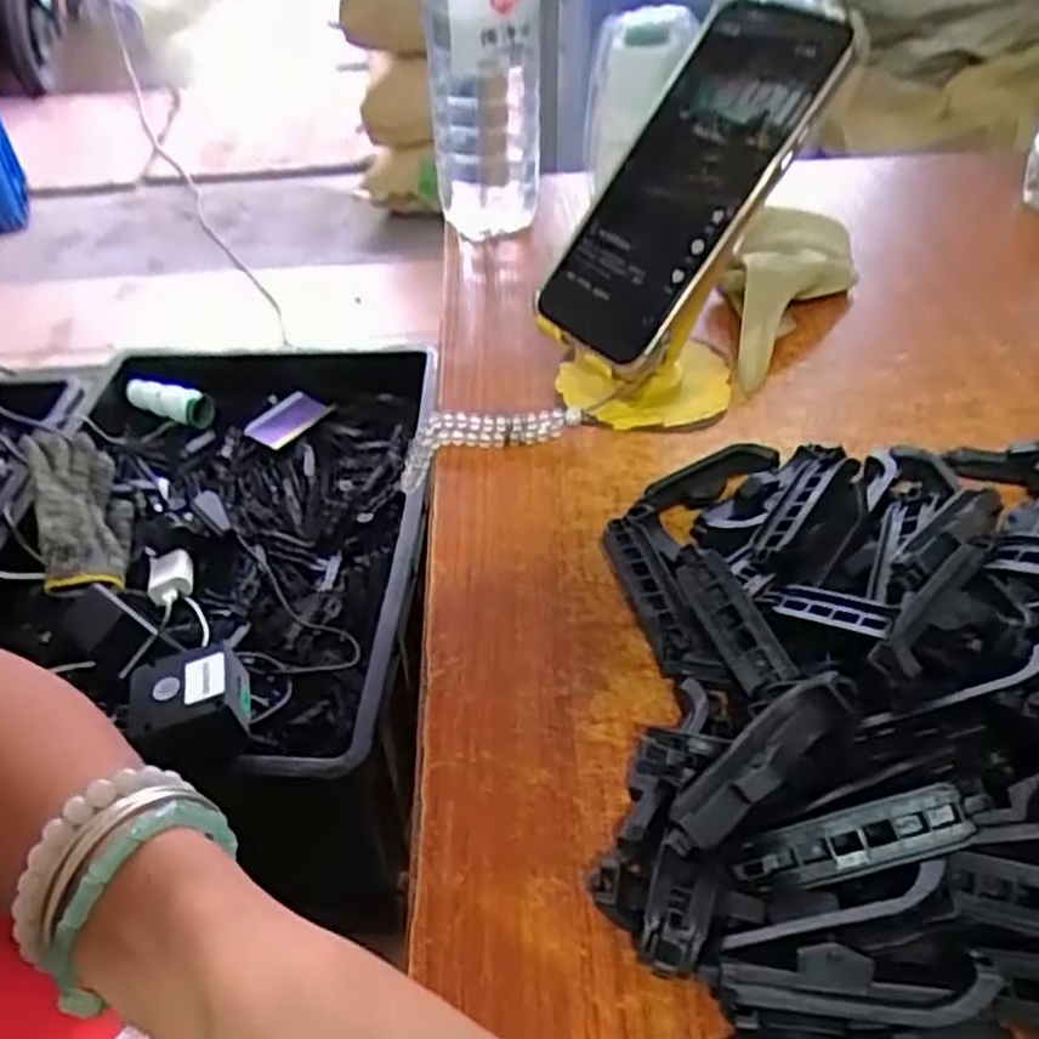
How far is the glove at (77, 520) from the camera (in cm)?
87.9
